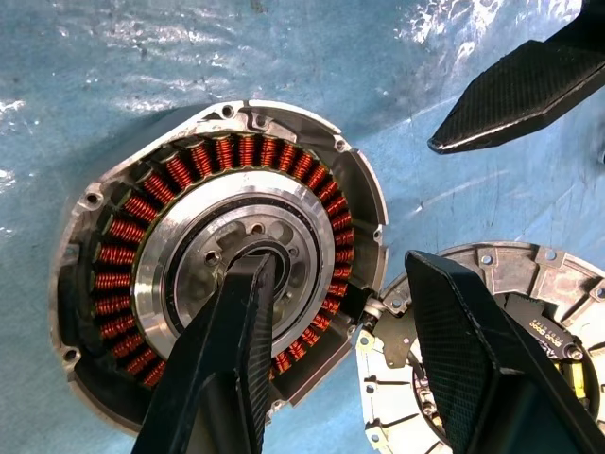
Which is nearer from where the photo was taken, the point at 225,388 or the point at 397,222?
the point at 225,388

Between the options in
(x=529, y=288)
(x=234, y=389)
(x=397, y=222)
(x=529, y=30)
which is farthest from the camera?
(x=529, y=30)

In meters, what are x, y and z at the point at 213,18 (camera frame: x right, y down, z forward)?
(-0.025, -0.060, 0.105)

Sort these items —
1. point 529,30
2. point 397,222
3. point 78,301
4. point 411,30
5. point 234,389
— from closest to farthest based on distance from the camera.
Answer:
point 234,389, point 78,301, point 411,30, point 397,222, point 529,30

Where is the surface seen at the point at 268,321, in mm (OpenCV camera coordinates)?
(-8, 24, 99)

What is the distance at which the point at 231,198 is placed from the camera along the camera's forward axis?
95mm

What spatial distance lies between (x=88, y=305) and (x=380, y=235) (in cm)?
8.7

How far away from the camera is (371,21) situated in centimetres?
13.5

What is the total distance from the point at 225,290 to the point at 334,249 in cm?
4.4

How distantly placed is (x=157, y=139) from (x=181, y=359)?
0.141 feet

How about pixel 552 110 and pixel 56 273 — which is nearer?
pixel 56 273

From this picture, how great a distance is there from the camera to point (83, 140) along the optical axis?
0.314ft

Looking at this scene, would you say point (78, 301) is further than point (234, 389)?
Yes

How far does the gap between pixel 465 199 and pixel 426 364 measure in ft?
0.418

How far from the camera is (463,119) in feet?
0.371

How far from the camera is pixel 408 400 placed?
0.127 metres

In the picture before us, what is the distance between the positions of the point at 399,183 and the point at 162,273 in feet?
0.376

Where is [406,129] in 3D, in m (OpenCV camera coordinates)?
(0.046, -0.043, 0.161)

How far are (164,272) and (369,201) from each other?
65 millimetres

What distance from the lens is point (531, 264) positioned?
113 millimetres

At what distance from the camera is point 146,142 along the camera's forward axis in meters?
0.079

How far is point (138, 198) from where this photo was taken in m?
0.084

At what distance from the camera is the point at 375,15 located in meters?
0.136
